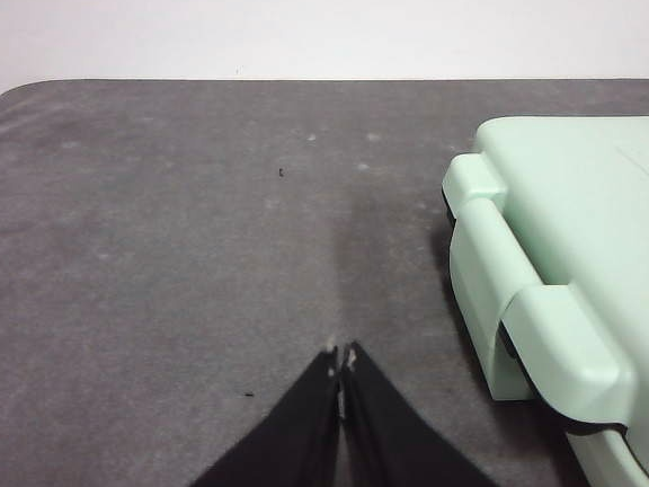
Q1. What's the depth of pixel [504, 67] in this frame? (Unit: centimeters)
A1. 68 cm

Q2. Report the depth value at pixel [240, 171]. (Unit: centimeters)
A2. 46 cm

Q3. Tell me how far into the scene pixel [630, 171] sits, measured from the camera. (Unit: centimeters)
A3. 26 cm

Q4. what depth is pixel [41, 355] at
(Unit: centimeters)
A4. 28 cm

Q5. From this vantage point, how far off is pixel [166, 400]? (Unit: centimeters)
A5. 25 cm

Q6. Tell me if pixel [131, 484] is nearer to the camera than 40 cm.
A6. yep

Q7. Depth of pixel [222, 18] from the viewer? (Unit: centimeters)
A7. 64 cm

